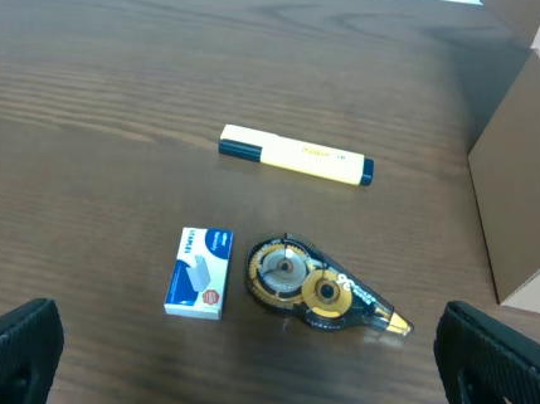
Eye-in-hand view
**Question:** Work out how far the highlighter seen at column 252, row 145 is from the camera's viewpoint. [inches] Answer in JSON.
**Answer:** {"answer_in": 12.1}

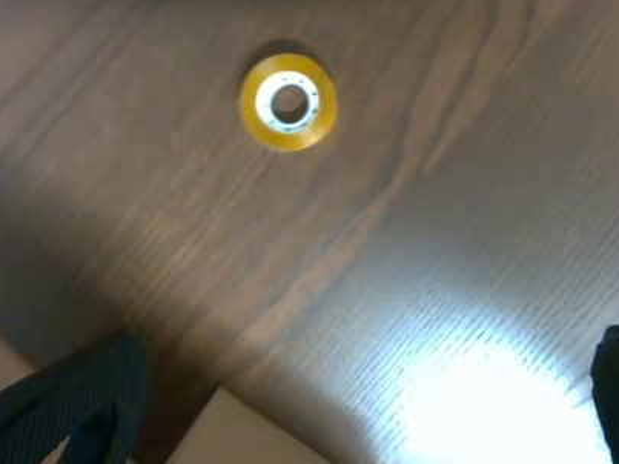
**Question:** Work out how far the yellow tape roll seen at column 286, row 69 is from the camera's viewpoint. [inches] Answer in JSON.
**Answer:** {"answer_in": 11.3}

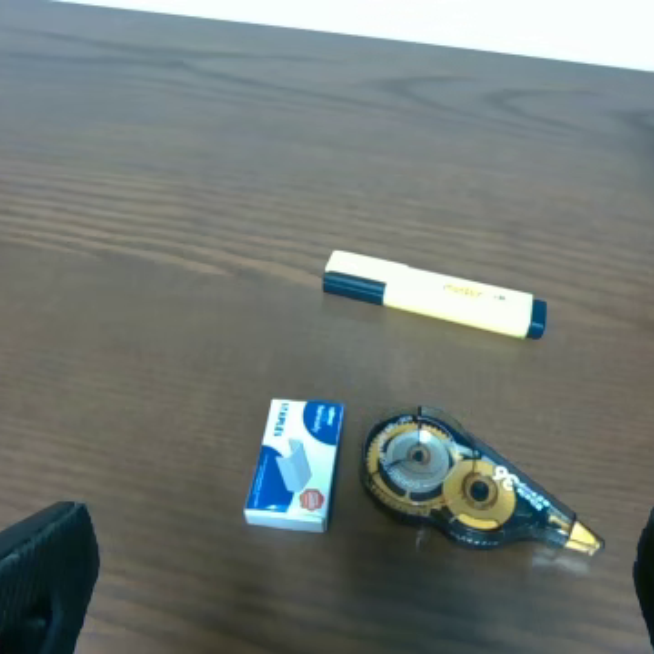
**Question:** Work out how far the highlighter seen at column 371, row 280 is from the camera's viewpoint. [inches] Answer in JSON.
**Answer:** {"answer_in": 12.1}

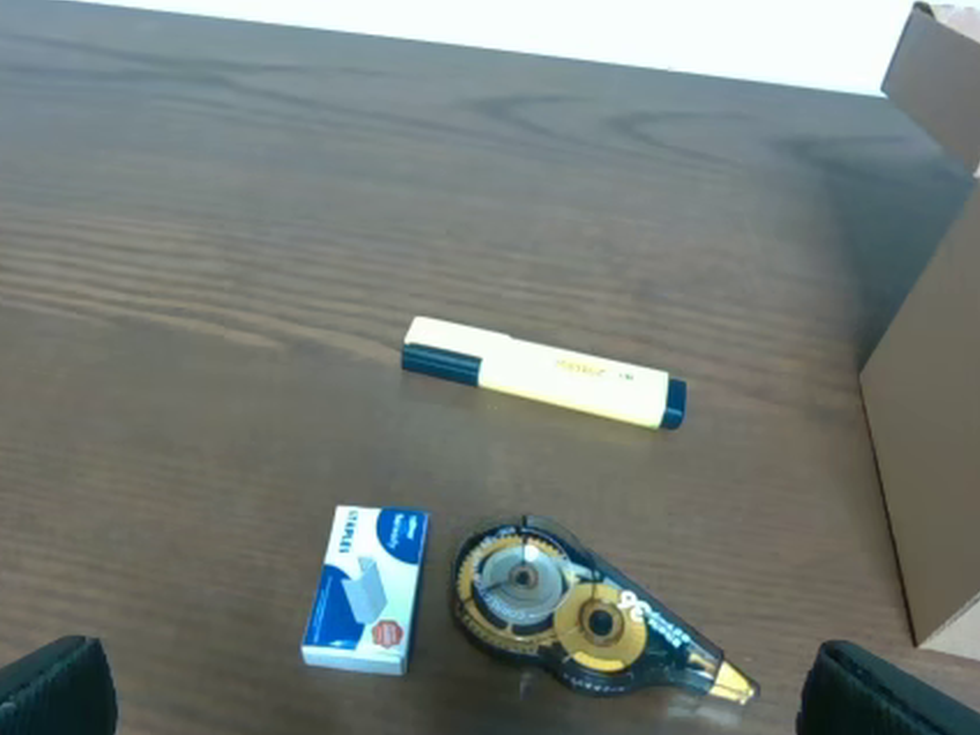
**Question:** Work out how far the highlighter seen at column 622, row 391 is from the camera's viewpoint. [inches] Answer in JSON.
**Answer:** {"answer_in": 11.8}

